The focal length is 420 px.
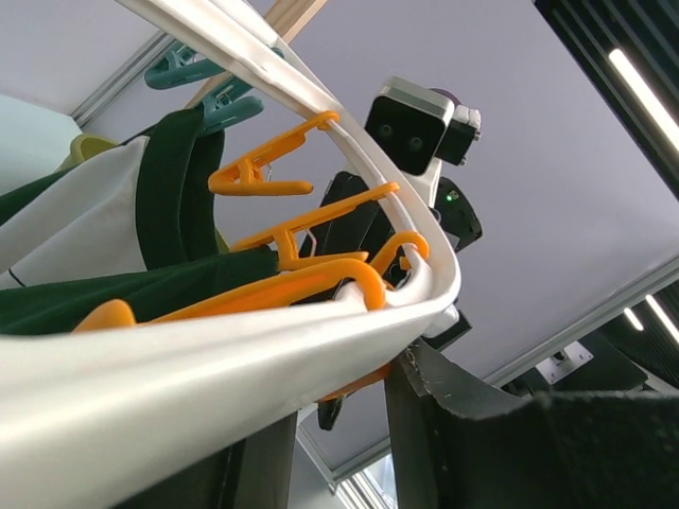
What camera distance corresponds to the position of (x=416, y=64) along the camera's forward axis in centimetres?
86.7

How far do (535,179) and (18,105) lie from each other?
1053mm

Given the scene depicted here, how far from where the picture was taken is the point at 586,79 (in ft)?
2.728

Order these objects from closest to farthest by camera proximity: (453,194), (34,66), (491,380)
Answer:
1. (491,380)
2. (453,194)
3. (34,66)

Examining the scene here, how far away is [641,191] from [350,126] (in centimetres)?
90.0

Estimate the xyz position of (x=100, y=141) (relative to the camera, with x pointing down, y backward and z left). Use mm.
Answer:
(-190, -662, 382)

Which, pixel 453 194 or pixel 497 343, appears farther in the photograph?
pixel 497 343

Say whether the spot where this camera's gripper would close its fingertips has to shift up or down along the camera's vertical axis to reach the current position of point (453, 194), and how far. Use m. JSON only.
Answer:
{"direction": "up", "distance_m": 0.069}

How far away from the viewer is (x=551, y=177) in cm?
85.8

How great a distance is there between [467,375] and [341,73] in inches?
35.86

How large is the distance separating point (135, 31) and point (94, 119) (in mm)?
242

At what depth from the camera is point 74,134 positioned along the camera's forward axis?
925mm

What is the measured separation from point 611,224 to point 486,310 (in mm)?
312

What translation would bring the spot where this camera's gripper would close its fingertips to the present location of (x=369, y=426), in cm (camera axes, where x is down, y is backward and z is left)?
(36.0, -78.7, -7.2)

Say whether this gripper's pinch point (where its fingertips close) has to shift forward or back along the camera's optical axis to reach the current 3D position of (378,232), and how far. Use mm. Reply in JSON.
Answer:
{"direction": "forward", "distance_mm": 92}

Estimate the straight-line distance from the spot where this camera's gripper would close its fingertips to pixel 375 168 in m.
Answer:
0.065

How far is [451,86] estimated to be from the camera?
86.4 cm

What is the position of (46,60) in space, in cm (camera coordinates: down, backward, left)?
(-38.5, -79.9, 56.5)

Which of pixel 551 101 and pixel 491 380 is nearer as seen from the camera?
pixel 491 380

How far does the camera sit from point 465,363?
8.9cm

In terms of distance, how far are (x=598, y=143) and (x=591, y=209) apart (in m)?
0.135

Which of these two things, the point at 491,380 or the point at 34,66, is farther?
the point at 34,66

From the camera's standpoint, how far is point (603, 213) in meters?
0.854

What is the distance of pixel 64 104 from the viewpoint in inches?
36.35

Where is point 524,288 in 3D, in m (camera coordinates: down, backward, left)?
(0.063, -0.885, -0.399)

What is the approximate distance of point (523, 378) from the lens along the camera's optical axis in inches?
37.78

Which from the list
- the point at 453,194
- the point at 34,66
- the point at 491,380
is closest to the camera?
the point at 491,380
